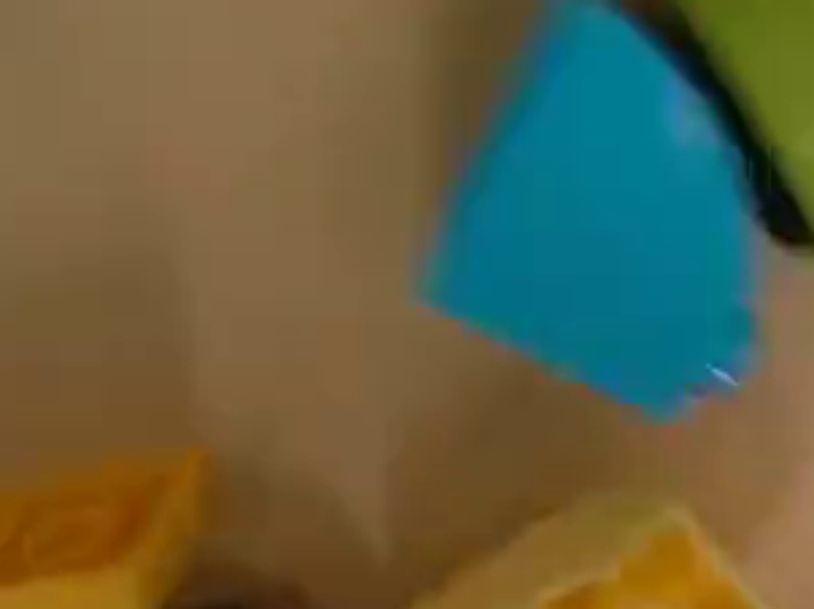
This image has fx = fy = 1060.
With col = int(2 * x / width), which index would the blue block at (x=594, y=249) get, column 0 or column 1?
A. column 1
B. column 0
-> A. column 1
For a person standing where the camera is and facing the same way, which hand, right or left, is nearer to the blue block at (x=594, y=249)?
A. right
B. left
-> A. right
